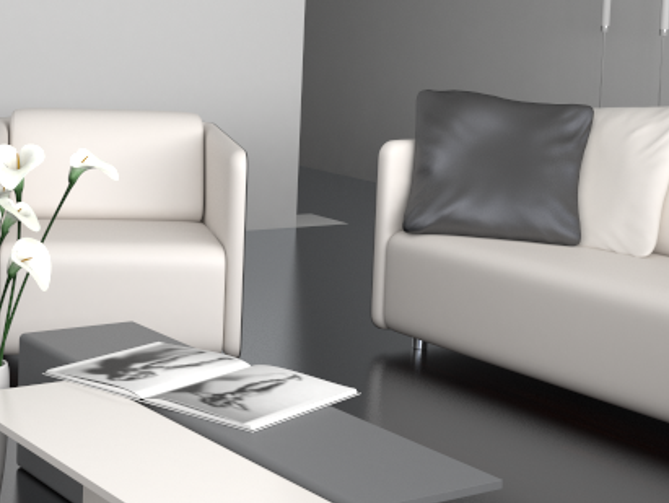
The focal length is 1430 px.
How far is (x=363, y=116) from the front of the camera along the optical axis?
8.72m

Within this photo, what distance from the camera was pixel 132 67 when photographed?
6.23 m

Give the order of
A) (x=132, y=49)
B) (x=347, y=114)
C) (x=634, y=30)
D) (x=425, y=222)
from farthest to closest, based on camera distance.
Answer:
(x=347, y=114) → (x=634, y=30) → (x=132, y=49) → (x=425, y=222)

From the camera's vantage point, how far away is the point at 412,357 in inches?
179

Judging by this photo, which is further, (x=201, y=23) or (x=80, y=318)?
(x=201, y=23)

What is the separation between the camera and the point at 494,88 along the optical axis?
7763 millimetres

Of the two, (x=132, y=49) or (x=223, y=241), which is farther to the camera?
(x=132, y=49)

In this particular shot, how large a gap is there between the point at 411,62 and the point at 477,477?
19.7 feet

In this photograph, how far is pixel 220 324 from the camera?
415 centimetres

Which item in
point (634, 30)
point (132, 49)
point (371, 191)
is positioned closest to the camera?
point (132, 49)

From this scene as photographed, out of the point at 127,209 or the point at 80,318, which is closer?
the point at 80,318

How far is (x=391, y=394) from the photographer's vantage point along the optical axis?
13.5ft

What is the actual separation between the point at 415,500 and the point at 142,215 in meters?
2.42

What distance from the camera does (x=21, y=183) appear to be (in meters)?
2.84

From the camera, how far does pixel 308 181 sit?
8566mm

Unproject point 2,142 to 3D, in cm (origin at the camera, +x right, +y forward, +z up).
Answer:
(-99, 419, 32)

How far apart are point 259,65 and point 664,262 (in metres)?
2.81

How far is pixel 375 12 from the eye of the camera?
337 inches

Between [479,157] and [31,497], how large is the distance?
1.97 metres

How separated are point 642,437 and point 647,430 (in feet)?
0.22

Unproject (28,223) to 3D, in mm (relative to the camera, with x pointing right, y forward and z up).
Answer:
(-603, 2792, 54)

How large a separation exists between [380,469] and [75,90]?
155 inches

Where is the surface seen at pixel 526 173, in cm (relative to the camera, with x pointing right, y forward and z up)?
(59, 450, 25)
